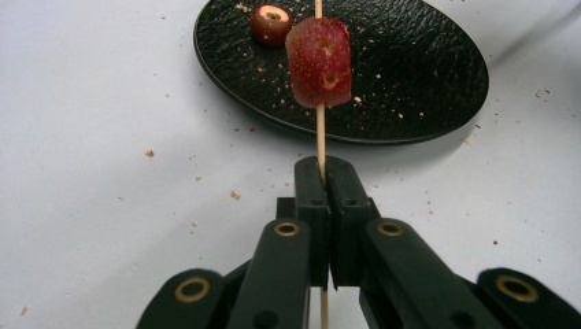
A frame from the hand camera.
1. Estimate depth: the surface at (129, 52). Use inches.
8.4 inches
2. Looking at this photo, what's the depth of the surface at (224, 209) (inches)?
5.9 inches
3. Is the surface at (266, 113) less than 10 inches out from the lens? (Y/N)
Y
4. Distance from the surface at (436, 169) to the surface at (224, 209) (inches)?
5.0 inches
